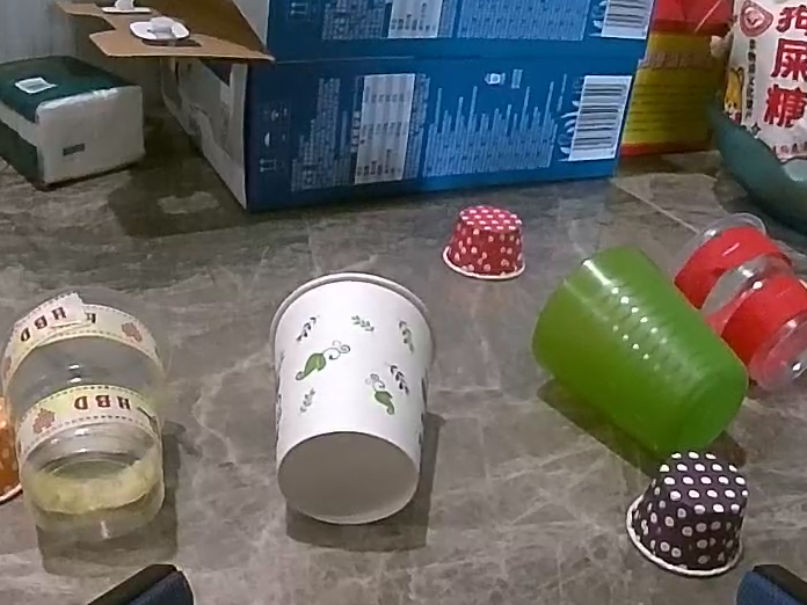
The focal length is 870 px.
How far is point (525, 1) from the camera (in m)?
0.541
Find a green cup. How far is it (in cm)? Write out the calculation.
Position in the image: (613, 335)
Edge pixels: (563, 280), (719, 436)
Size in pixels = √((719 - 563)² + (436 - 280)²) = 221 px
True size ≈ 9.6 cm
Distance = focal length × true size / size in pixels = 870 × 9.6 / 221 = 37.8 cm
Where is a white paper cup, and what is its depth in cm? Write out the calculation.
Position in the image: (349, 341)
Edge pixels: (350, 273), (359, 523)
Size in pixels = √((359 - 350)² + (523 - 273)²) = 250 px
True size ≈ 9.7 cm
Distance = focal length × true size / size in pixels = 870 × 9.7 / 250 = 33.8 cm
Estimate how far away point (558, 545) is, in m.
0.327
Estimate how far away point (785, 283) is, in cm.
41.8
